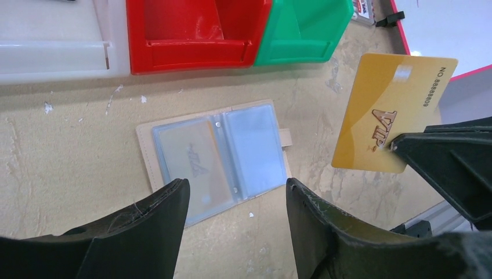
If a crop mistakenly cut the gold VIP card at (400, 82) out of the photo, which half was kept, left or right?
left

If this photo were flipped horizontally, which side would the gold VIP card at (400, 82) be on, right or left?
left

